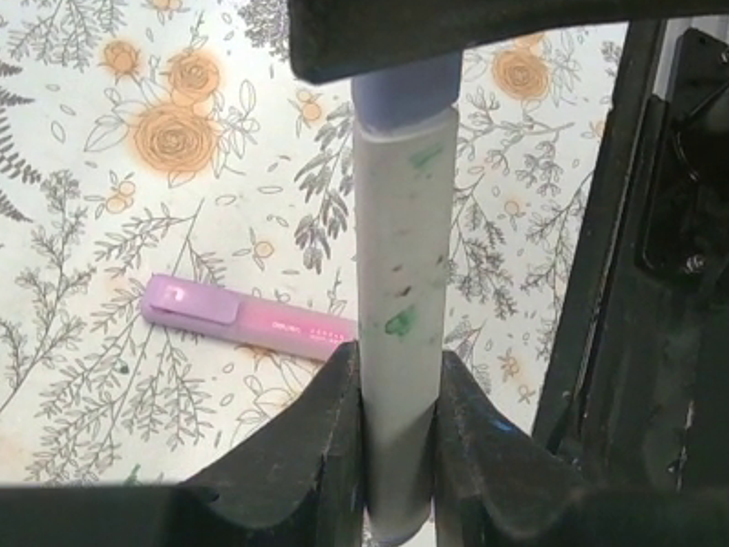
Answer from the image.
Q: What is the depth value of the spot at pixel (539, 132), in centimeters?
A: 44.5 cm, roughly.
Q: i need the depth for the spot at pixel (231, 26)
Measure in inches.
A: I'd say 16.5 in.
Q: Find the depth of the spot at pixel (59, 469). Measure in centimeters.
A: The spot at pixel (59, 469) sits about 32.4 cm away.
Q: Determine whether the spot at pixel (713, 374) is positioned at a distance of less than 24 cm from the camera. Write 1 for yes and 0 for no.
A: 0
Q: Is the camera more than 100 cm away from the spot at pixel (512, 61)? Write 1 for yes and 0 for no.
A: 0
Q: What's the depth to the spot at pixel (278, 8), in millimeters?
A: About 431 mm.
